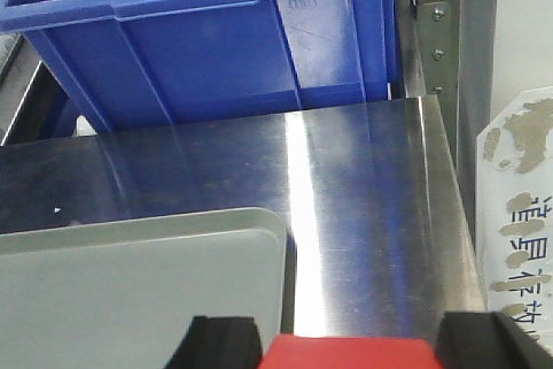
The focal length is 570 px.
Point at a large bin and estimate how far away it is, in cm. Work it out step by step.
Position in the image: (270, 28)
Opposite edges: (26, 36), (395, 36)
Size in pixels = 395 - 26 = 369 px
Real size ≈ 32.3 cm
Distance from the camera = focal length · real size / size in pixels = 570 · 32.3 / 369 = 49.9 cm
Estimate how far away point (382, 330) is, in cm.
37.3
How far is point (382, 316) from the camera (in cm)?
38.1
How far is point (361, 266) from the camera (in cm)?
41.3
